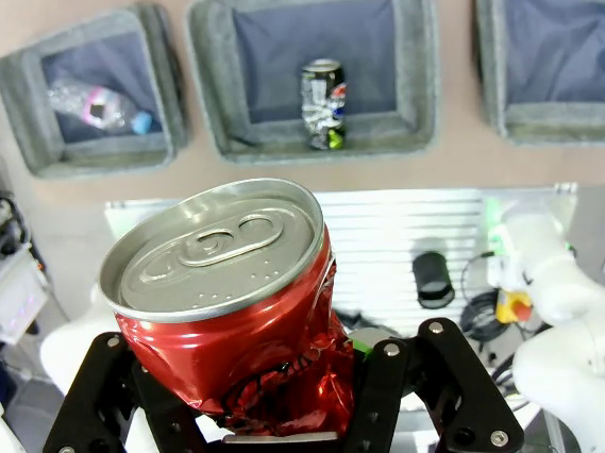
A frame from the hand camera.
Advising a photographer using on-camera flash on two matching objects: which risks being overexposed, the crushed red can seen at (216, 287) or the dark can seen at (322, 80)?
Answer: the crushed red can
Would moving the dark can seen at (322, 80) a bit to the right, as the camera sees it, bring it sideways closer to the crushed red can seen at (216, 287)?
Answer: no
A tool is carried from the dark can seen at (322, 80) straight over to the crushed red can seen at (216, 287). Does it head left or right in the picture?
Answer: left
